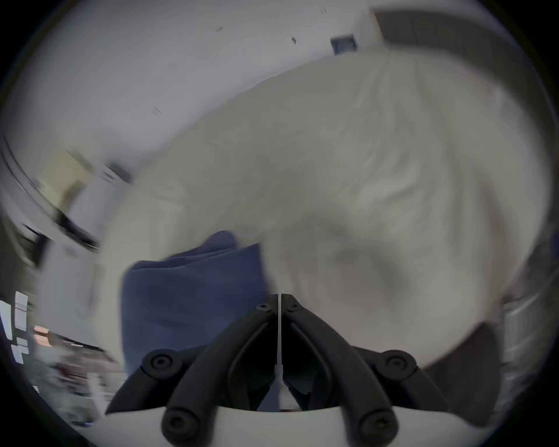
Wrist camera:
The camera is separated from the surface at x=316, y=239 by 0.167 m.
distance from the surface at x=143, y=165 to the surface at x=421, y=280 is roughly 0.651 m
Along the camera's viewing axis, the surface at x=417, y=254 is 0.137 m out.
In camera coordinates, the surface at x=143, y=165 has a depth of 0.368 m.
The surface at x=307, y=219 appears at a camera distance of 0.180 m.
The camera is separated from the surface at x=271, y=257 by 0.167 m.
